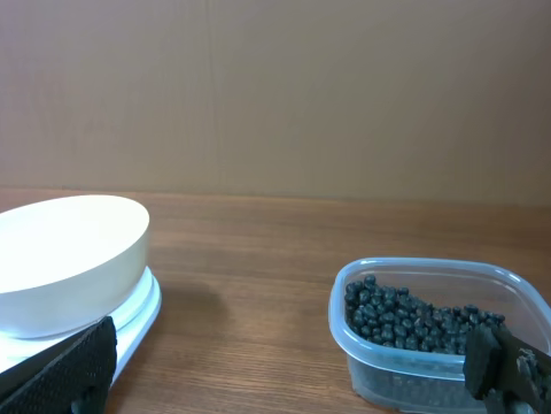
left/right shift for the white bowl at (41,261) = Left 10.3 inches.
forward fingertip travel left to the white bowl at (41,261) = 9.6 inches.
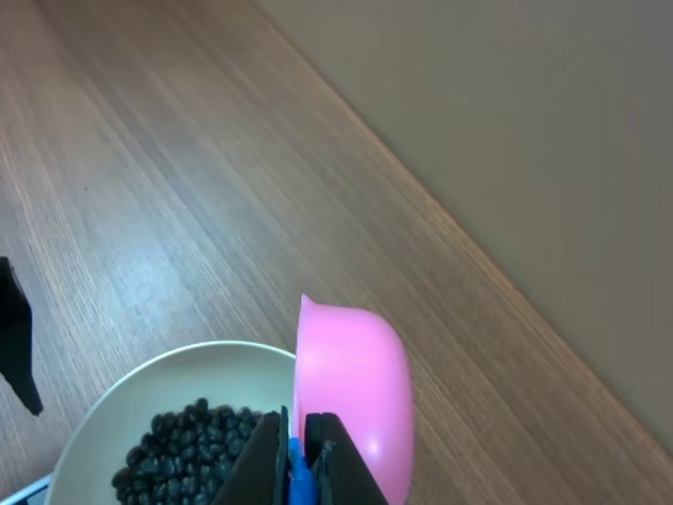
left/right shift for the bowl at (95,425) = Left 4.2 inches.
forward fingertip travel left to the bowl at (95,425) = 4.5 inches.
